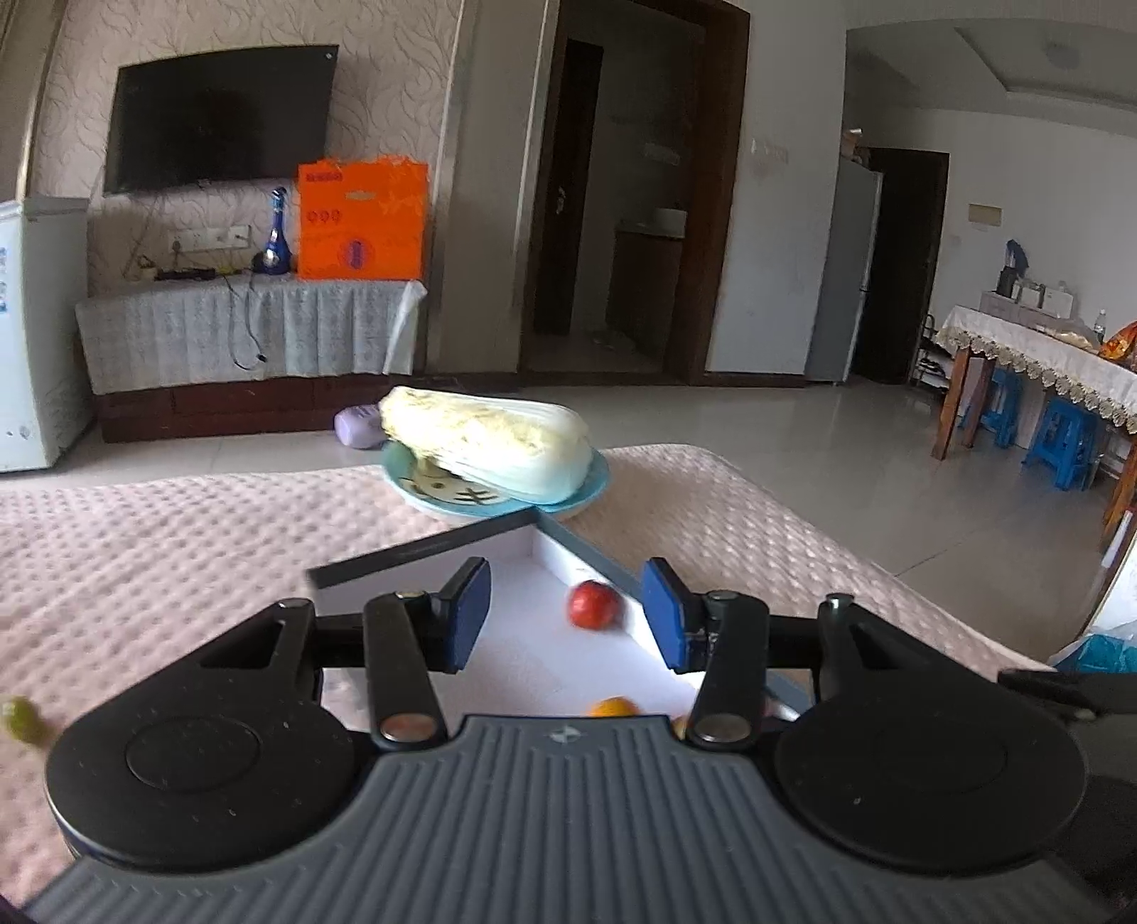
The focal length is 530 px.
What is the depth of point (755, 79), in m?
2.11
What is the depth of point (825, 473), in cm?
195.9
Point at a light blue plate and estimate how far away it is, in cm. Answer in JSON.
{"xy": [460, 505], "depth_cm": 41.7}
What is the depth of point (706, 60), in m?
2.23
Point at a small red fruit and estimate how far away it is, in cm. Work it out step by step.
Location: (594, 604)
Endpoints: (568, 599), (620, 612)
Size in the image = sqrt((620 - 568)^2 + (612 - 599)^2) = 54 px
True size: about 3.4 cm
Depth = focal length * true size / size in the image = 530 * 3.4 / 54 = 33.4 cm
